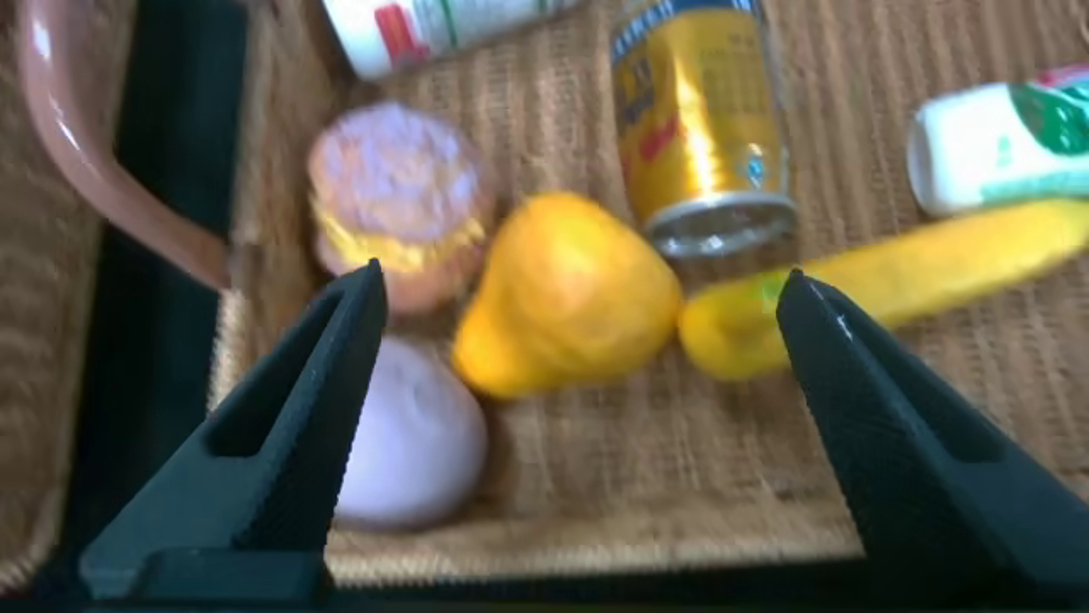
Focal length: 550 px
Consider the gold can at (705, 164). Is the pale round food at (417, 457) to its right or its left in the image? Left.
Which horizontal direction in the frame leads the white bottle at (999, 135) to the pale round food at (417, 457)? Left.
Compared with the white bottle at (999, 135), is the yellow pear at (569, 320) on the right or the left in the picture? Left.
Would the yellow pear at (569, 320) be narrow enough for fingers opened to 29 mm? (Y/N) N.
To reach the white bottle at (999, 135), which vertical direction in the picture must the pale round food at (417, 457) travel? Up.
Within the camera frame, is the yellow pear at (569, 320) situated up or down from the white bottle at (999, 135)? Down.
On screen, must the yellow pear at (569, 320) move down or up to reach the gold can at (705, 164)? Up.
